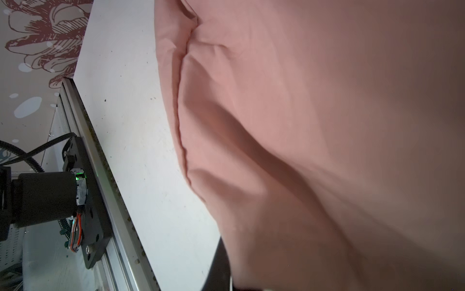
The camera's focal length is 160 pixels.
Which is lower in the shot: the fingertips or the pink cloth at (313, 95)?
The fingertips.

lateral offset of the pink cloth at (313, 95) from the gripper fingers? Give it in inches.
Right: 1.6 in.

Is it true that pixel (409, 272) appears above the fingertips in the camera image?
No.

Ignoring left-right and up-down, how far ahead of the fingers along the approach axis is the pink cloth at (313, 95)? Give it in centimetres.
Approx. 1.8 cm.

